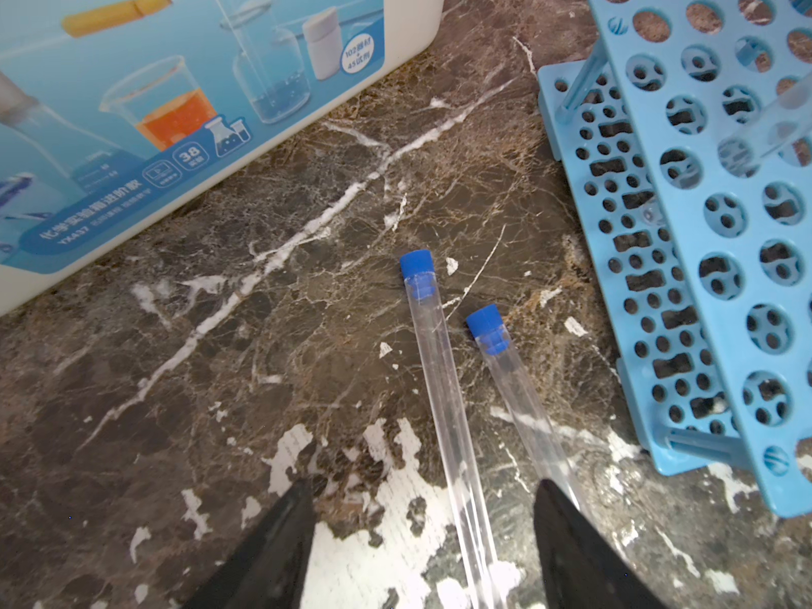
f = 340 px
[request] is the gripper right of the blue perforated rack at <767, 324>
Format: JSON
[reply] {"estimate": false}
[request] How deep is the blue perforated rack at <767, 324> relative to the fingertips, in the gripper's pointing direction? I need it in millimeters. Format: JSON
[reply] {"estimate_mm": 42}
